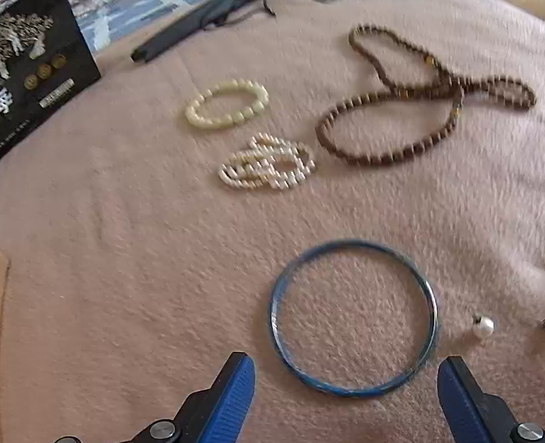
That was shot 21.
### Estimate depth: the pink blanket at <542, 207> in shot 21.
15.0 cm

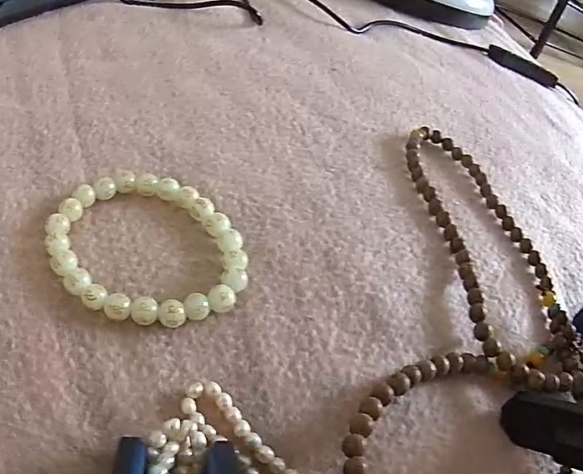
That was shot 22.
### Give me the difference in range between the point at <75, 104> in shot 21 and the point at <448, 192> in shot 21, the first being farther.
17.9 cm

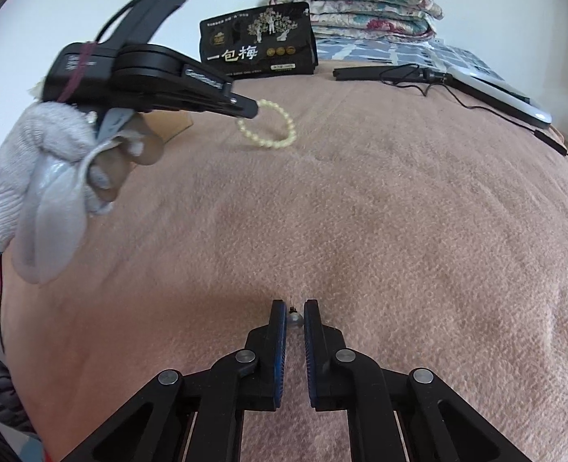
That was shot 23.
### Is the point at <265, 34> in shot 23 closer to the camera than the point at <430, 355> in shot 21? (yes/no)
no

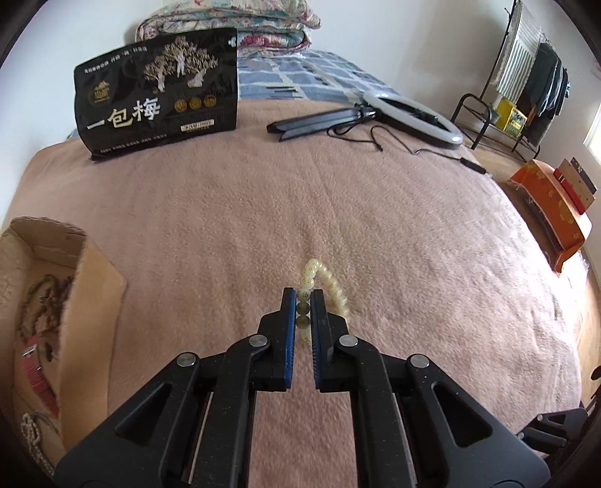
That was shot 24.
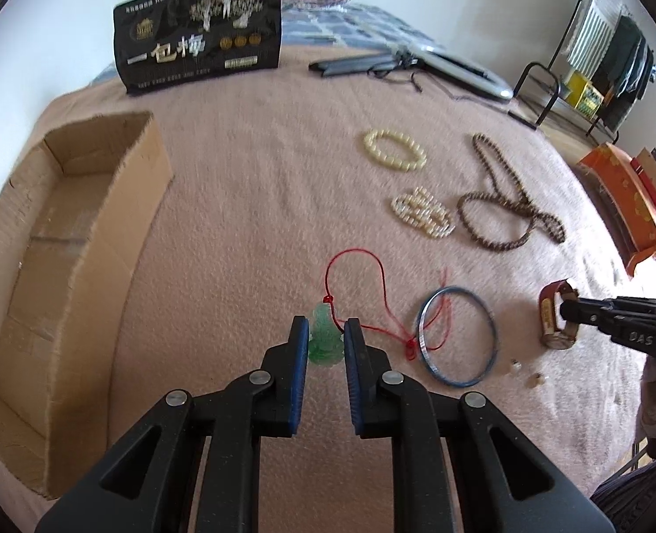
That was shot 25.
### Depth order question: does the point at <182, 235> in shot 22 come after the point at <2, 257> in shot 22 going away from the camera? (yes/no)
yes

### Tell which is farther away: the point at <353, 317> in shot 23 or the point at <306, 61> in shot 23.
the point at <306, 61> in shot 23

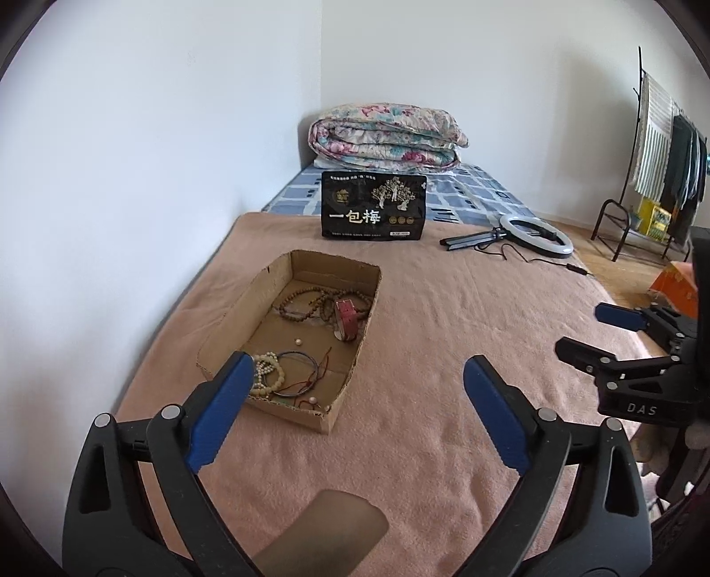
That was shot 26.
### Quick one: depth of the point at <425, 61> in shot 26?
123.1 cm

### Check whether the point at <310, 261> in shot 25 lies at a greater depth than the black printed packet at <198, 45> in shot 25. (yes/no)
no

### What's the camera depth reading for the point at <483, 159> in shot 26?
156.2 cm

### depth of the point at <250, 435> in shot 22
11.9 cm

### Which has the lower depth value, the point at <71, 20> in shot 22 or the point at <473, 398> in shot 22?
the point at <473, 398> in shot 22

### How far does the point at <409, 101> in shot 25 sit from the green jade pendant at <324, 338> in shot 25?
32.7 cm

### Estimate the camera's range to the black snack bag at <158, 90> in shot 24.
20.9 cm

